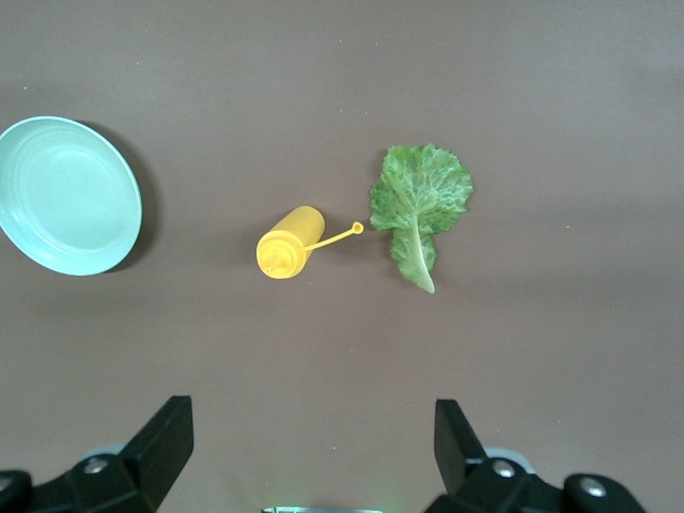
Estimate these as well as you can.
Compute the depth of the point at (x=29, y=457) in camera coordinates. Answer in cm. 67.3 cm
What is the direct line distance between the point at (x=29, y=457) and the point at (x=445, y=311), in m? 0.711 m
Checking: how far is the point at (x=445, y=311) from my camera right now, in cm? 53.8 cm
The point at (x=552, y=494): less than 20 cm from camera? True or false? True
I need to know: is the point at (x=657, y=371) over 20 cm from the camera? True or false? True
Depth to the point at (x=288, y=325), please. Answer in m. 0.564 m
